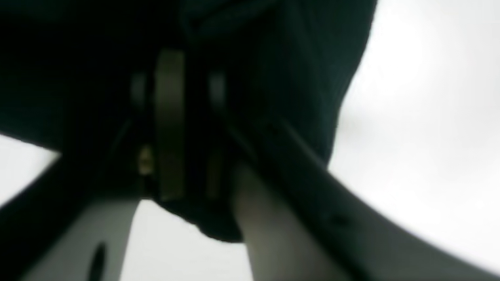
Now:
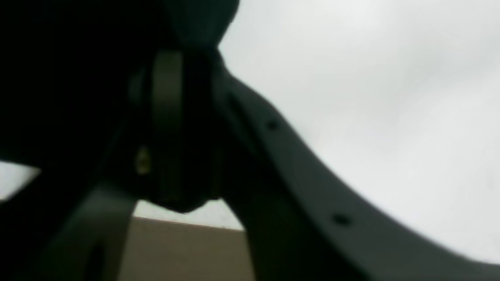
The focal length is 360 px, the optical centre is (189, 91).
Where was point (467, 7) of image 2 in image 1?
[494, 215]
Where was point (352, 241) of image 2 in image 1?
on the gripper
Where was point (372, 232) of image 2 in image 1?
on the gripper
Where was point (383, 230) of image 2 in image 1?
on the gripper
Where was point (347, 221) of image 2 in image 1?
on the gripper
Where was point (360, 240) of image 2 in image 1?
on the gripper
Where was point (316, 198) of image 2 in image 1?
on the gripper
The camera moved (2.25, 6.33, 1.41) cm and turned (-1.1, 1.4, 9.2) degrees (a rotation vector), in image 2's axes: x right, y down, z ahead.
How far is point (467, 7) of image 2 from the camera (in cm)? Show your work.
Match in image 1: (494, 215)
Lens distortion: small
Corrected for the turn = (494, 215) rotated by (1.1, -1.4, -9.2) degrees = (493, 157)
Shift in y = 157 - 7 = 150 px
Pixels from centre = 157 - 91 = 66 px
Depth = (focal length × move down - pixels from centre × move ahead) / shift = (360 × 6.33 - 66 × 1.41) / 150 = (2278.8 - 93.06) / 150 = 2185.74 / 150 = 14.6 cm
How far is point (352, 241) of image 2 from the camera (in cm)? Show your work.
Match in image 1: it moves with the camera, so can't triangulate
Estimated depth ≈ 5.1 cm
